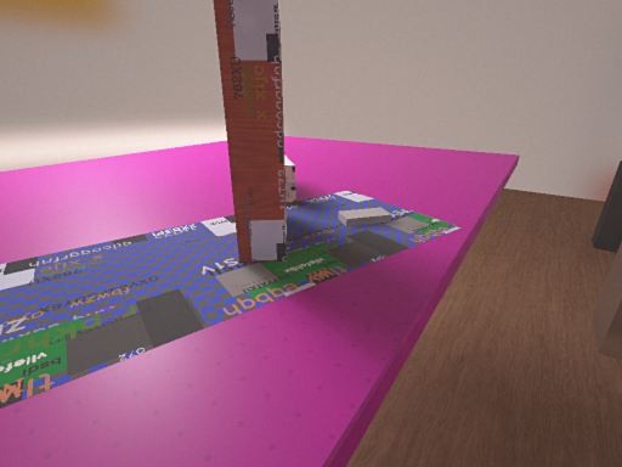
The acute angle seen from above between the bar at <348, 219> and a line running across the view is 15°.
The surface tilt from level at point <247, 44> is 90°.
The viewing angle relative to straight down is 67°.
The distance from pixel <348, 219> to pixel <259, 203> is 15.1cm.
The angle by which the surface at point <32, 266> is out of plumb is 90°.
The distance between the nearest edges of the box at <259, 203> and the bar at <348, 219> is 7.3cm.
